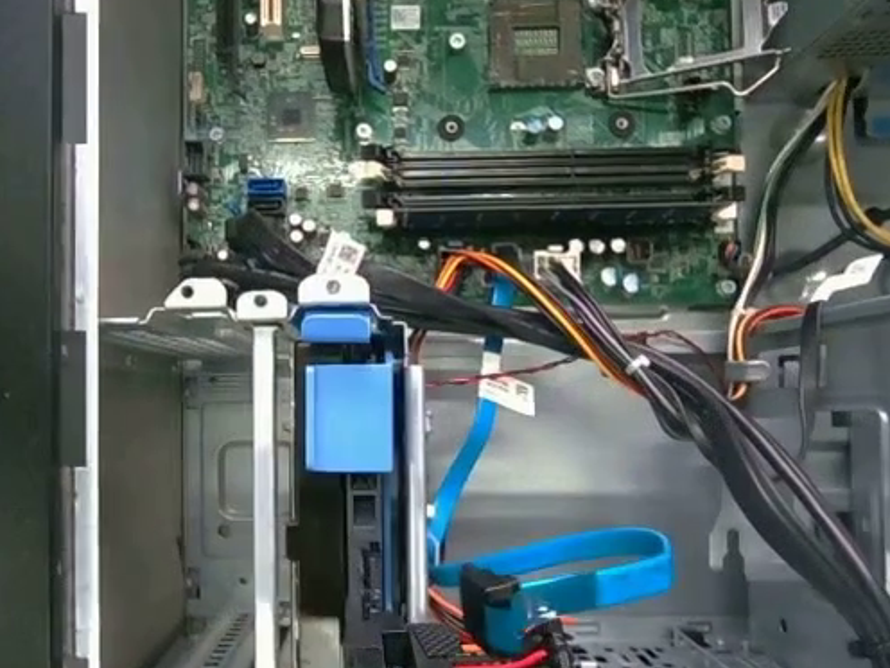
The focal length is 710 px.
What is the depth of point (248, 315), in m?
0.174
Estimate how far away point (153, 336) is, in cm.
22.4
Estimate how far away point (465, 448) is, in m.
0.261
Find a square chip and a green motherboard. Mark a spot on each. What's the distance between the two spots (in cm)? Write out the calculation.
Square chip: at (537, 33), depth: about 31.4 cm
Green motherboard: at (481, 36), depth: about 31.6 cm
Offset across the image: about 2.4 cm
Depth offset = 31.6 - 31.4 = 0.2 cm
Straight-line distance = sqrt(offset across the image^2 + depth offset^2) = sqrt(2.4^2 + 0.2^2) = 2.4 cm
